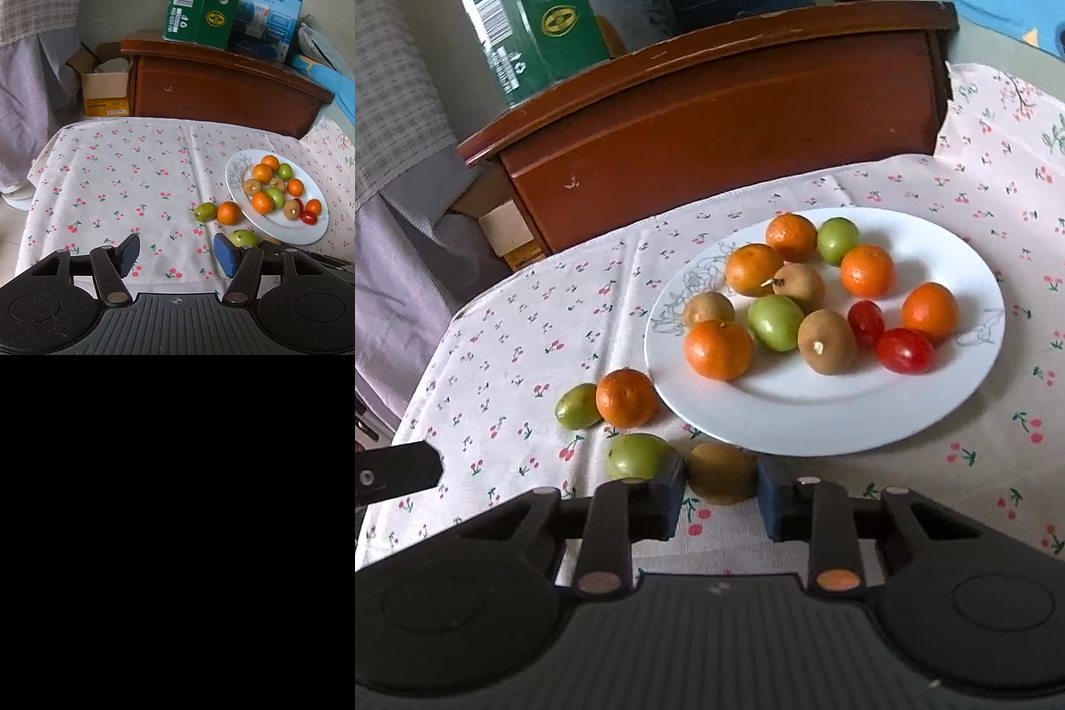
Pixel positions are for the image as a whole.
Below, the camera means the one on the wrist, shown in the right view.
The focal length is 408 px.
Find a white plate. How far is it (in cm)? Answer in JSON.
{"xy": [833, 426], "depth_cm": 16.4}
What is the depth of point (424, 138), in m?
0.431
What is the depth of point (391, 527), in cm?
20.9
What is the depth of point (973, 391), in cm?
14.7
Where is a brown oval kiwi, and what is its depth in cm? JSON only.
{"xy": [722, 472], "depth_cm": 13.7}
